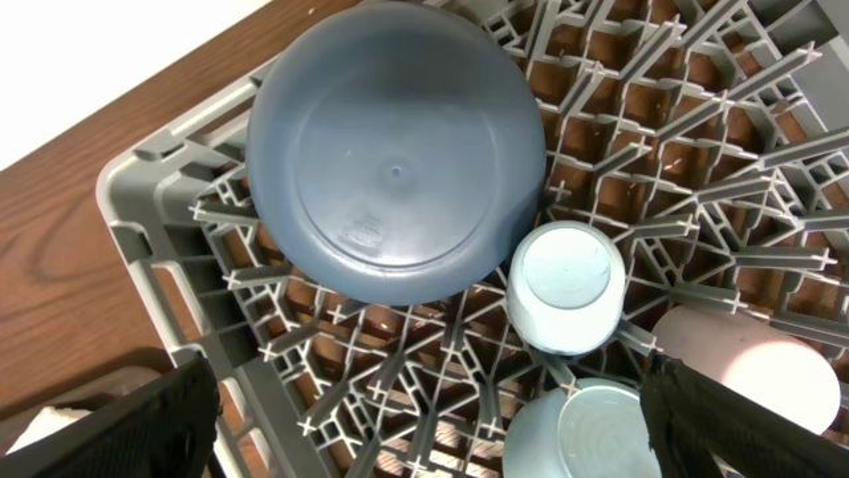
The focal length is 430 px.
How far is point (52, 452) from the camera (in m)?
0.058
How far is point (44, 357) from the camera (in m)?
0.403
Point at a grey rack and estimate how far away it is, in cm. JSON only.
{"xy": [373, 385], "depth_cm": 31.6}
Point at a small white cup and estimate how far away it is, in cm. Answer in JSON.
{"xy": [567, 270], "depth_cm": 22.4}
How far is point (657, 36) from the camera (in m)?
0.279
